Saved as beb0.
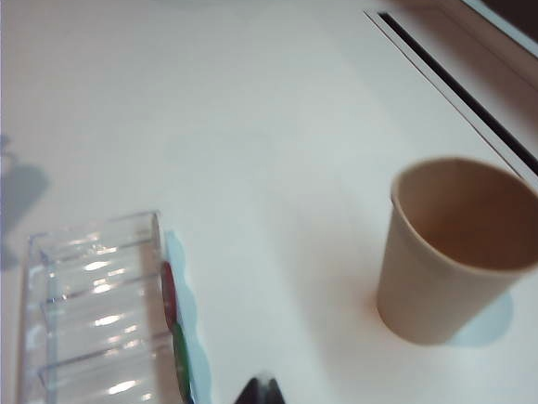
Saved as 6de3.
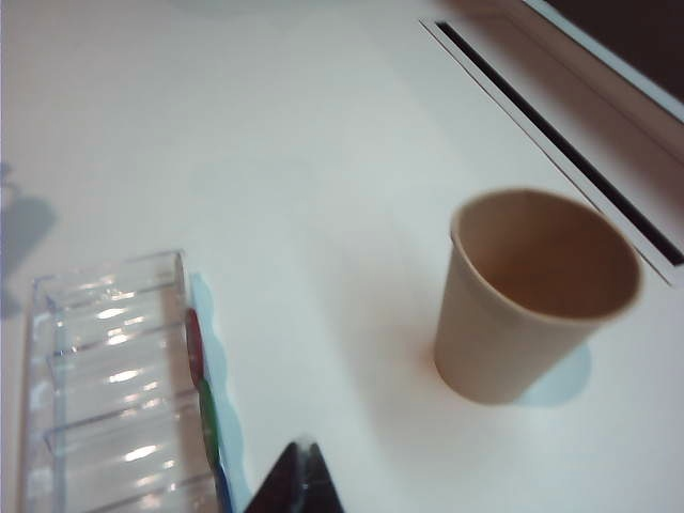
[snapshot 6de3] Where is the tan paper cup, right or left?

right

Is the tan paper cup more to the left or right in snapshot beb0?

right

